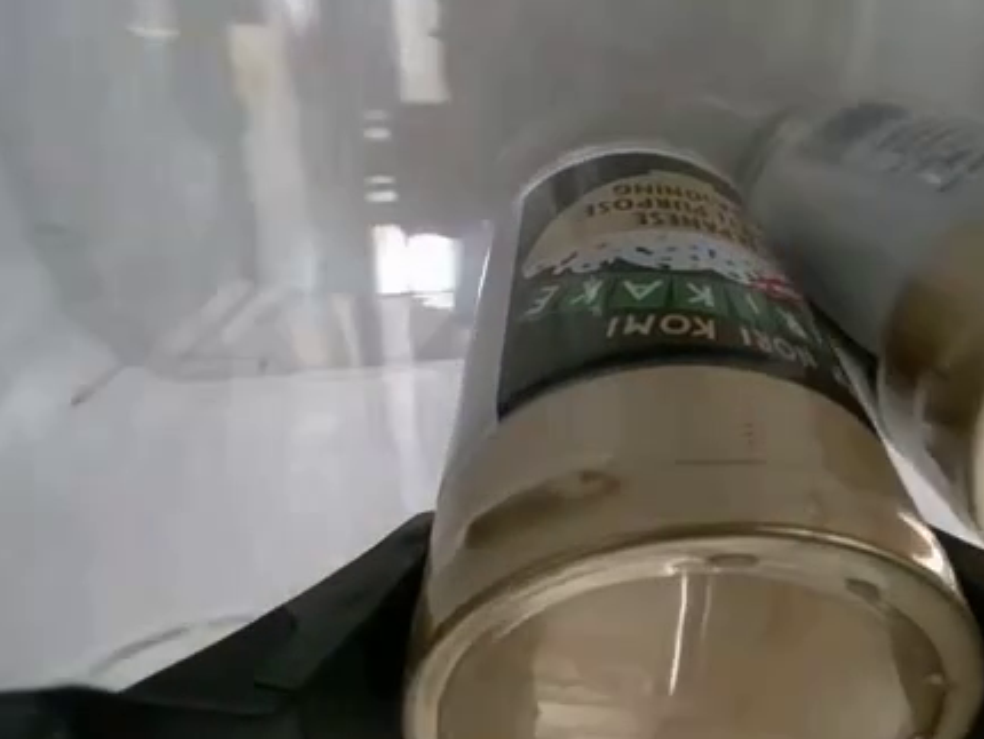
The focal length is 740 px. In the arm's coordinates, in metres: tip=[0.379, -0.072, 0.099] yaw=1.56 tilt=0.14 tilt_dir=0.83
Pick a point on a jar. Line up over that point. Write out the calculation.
Jar: pixel (687, 618)
Where the gripper would land: (665, 538)
Error right in the picture ≈ -0.005 m, ignoring height (the point only appears right of the landing spot because of the viewpoint)
Error up in the picture ≈ 0.016 m, ignoring height (the point only appears below the landing spot because of the viewpoint)
Picture right, in the arm's axes = (cos(yaw), sin(yaw)) = (cos(1.56), sin(1.56)) = (0.011, 1.000)
Picture up, in the arm's axes = (-sin(yaw), cos(yaw)) = (-1.000, 0.011)
Move = error right × picture right + error up × picture up = -0.005 × (0.011, 1.000) + 0.016 × (-1.000, 0.011) = (-0.016, -0.005) m
New position = tip + move = (0.379, -0.072) + (-0.016, -0.005) = (0.363, -0.077) m
Length of the move = √((-0.016)² + (-0.005)²) = 0.017 m
Lined up already (within 0.02 m)? 0.017 < 0.02, so yes
